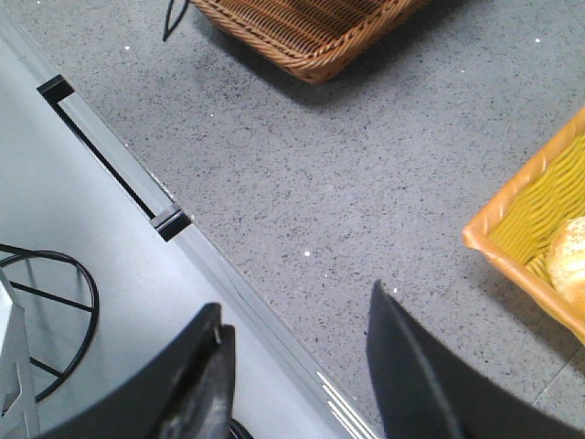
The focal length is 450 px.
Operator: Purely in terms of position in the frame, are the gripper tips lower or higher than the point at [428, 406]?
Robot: higher
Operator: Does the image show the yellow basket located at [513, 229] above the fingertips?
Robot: yes
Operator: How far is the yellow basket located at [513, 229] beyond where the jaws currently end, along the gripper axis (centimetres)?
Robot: 17.0
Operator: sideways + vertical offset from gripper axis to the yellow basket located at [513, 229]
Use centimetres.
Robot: right: 13.9; down: 4.3
